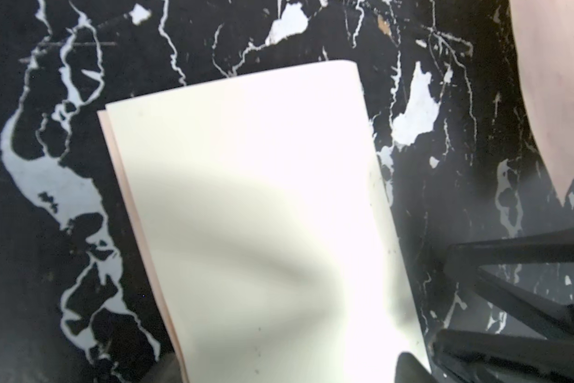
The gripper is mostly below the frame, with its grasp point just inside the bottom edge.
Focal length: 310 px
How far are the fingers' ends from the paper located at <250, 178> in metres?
0.062 m

